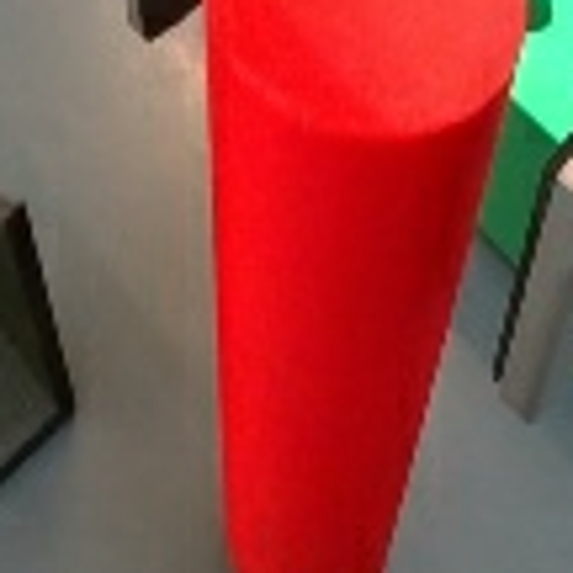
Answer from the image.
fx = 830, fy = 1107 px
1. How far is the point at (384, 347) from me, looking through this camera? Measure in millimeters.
145 millimeters
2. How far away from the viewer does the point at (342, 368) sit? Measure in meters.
0.148 meters
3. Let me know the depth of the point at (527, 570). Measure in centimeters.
24.4 centimeters
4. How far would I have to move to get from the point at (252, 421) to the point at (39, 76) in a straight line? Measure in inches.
7.8 inches
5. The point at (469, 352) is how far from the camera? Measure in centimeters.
27.7 centimeters
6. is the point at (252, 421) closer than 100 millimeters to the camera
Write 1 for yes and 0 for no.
0
